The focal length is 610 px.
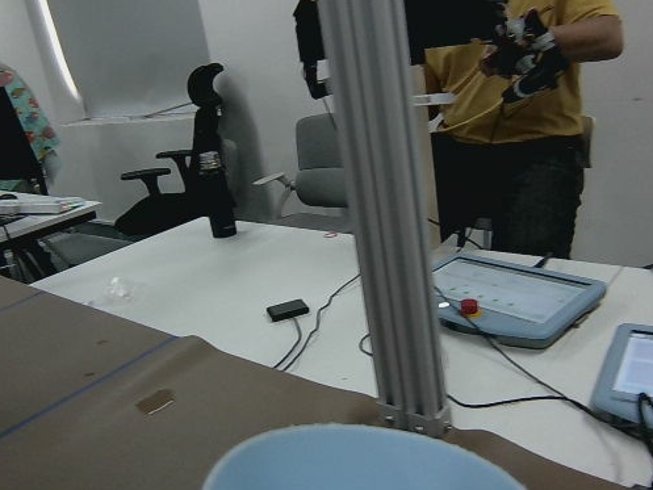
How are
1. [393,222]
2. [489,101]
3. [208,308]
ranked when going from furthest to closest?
[489,101] > [208,308] > [393,222]

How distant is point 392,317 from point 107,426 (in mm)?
346

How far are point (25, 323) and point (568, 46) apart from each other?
1143 mm

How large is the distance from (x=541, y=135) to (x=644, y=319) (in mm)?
587

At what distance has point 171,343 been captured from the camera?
2.770ft

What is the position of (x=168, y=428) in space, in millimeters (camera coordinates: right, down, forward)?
(-170, 198, 647)

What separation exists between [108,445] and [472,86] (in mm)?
1072

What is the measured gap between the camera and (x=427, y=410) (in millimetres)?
595

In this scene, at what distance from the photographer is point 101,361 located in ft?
2.667

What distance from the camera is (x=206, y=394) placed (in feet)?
2.312

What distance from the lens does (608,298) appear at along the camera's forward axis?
3.003 feet

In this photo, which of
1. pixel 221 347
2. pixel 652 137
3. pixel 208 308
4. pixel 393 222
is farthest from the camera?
pixel 652 137

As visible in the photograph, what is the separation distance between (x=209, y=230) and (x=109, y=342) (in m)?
0.604

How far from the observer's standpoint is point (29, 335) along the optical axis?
0.920 meters

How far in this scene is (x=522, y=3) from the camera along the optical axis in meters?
1.294

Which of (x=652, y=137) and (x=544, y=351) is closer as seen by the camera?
(x=544, y=351)

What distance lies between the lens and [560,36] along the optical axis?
1239mm

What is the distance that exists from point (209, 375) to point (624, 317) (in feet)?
1.890

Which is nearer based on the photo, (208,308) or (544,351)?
(544,351)

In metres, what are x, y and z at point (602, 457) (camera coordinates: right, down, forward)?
(0.266, 0.206, 0.596)

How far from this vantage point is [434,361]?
582 millimetres

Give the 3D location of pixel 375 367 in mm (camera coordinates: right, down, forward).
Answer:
(48, 122, 608)
